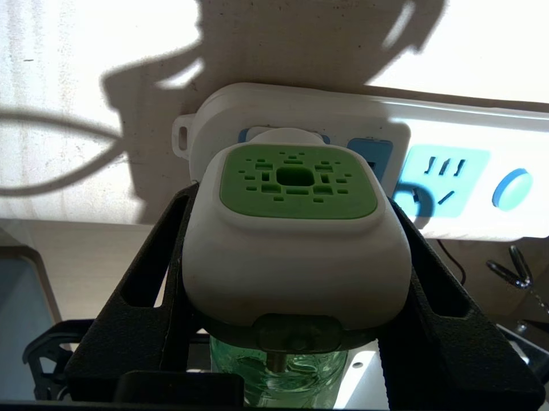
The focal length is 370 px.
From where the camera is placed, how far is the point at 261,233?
0.076 m

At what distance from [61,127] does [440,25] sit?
0.168 m

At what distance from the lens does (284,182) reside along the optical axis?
91 millimetres

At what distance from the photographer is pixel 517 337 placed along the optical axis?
42.2cm

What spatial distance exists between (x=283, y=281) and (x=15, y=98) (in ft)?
0.500

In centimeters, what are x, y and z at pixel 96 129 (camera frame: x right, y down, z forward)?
(-8.2, -3.5, 16.6)

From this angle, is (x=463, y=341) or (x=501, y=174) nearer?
(x=463, y=341)

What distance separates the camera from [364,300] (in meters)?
0.078

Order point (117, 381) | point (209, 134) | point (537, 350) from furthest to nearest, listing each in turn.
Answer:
point (537, 350)
point (209, 134)
point (117, 381)

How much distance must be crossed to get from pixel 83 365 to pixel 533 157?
17.8cm

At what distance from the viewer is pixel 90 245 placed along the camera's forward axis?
1203 mm

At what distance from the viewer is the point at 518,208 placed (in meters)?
0.173

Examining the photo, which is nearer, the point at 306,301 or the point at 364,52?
the point at 306,301

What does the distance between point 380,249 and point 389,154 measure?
0.080 m

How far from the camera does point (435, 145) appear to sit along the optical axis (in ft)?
0.495

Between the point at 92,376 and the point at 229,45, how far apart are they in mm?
130

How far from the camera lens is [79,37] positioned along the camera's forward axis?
0.469 feet

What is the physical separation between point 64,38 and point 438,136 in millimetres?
153

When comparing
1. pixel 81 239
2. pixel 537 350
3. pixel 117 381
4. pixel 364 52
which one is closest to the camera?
pixel 117 381

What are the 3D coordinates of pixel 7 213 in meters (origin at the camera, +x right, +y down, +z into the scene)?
(-0.144, 0.004, 0.189)

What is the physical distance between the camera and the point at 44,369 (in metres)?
0.354

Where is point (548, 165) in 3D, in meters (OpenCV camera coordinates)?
(0.116, -0.017, 0.163)

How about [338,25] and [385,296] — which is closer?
[385,296]
